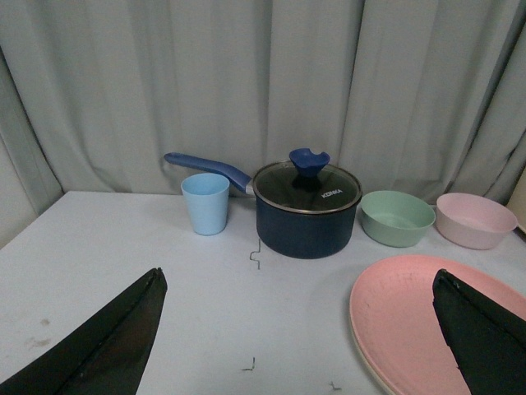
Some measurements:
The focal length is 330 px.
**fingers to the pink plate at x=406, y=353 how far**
about 326 millimeters

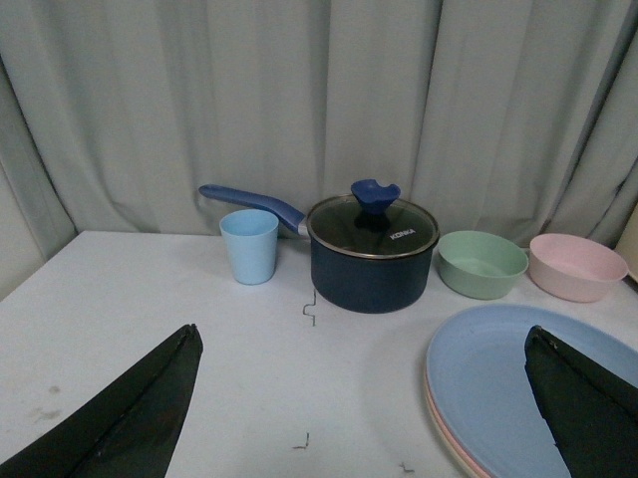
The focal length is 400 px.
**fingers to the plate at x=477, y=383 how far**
about 350 millimeters

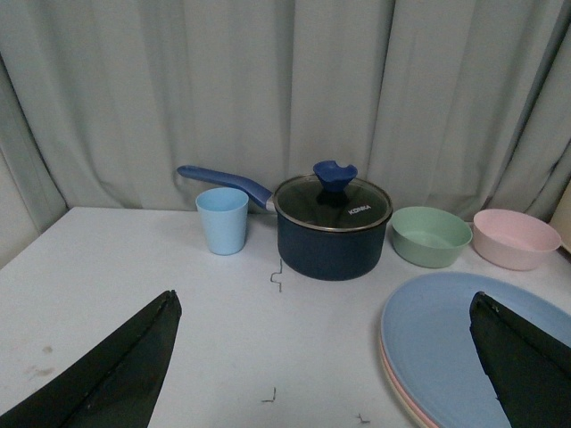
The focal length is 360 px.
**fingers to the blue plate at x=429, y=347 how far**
about 347 millimeters

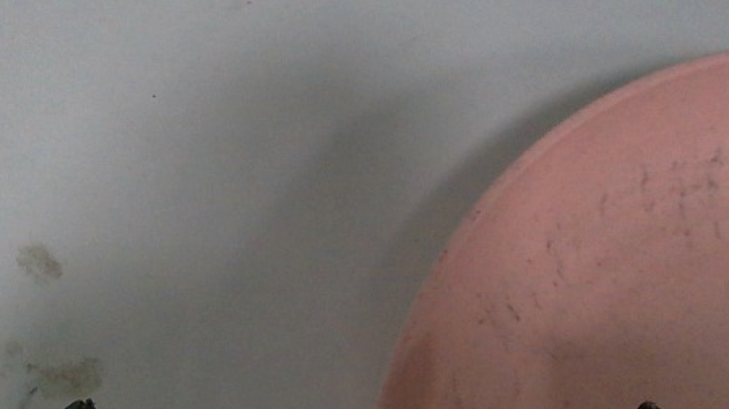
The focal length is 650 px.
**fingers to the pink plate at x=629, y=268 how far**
about 90 millimeters

